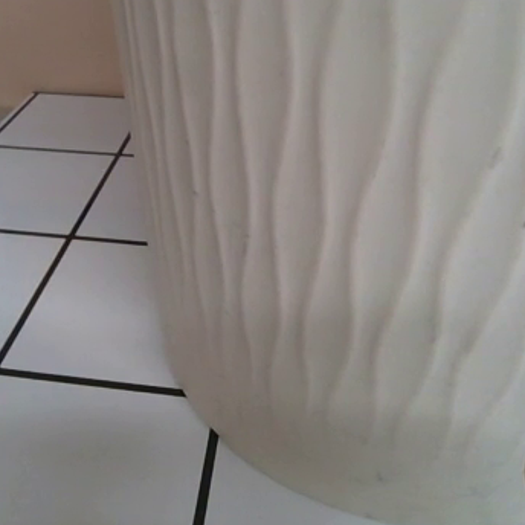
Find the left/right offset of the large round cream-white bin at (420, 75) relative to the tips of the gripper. Right by 36 millimetres.
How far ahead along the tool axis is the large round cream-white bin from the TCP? Roughly 48 millimetres.
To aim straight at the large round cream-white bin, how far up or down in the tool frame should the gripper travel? Up by 46 millimetres.
